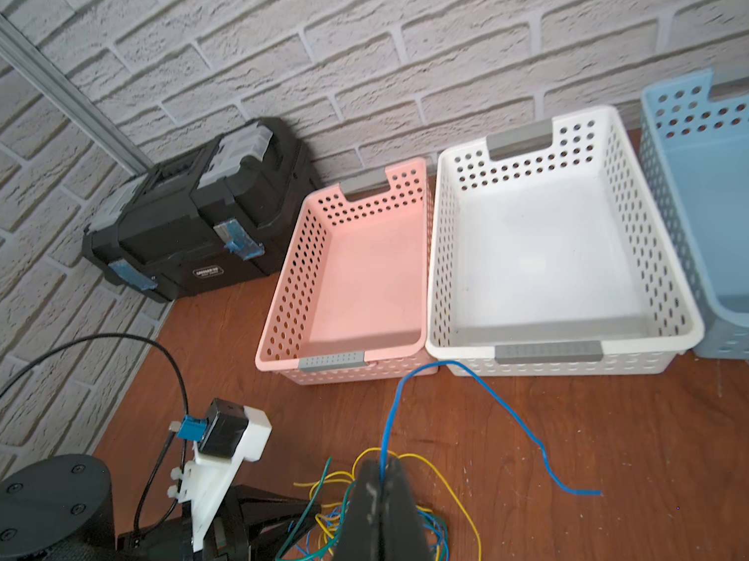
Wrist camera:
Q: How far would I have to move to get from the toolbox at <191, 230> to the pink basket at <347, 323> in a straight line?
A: Around 280 millimetres
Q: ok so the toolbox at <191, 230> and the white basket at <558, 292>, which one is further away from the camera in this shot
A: The toolbox
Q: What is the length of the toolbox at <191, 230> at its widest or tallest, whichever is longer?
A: Around 411 millimetres
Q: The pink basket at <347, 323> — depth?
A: Around 471 millimetres
